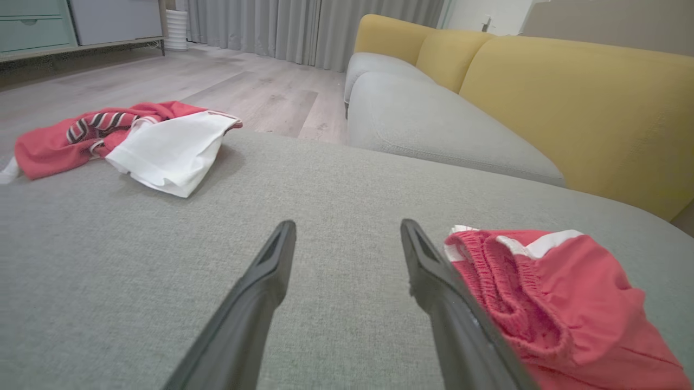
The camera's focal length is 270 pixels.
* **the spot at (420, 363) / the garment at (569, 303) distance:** 4.9 inches
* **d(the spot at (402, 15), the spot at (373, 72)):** 97.1 inches
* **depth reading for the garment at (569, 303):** 7.6 inches
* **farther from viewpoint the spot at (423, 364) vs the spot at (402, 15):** the spot at (402, 15)
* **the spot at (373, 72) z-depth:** 56.7 inches
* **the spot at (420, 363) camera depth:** 6.9 inches
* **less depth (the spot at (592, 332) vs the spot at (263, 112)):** the spot at (592, 332)
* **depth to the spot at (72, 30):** 59.2 inches
